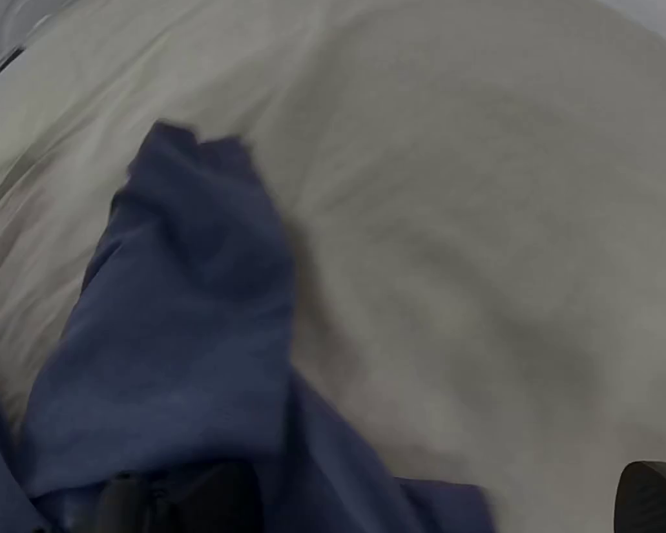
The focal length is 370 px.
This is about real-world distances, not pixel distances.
- pixel [322, 291] distance from pixel [505, 438]: 9.1 centimetres
- deeper object, pixel [310, 130] vs pixel [322, 291]: pixel [310, 130]
- pixel [505, 438] or pixel [548, 196] farther away: pixel [548, 196]
- camera-to-pixel [459, 482] distance: 10.5 centimetres
- pixel [352, 236] distance from lens: 16.2 centimetres
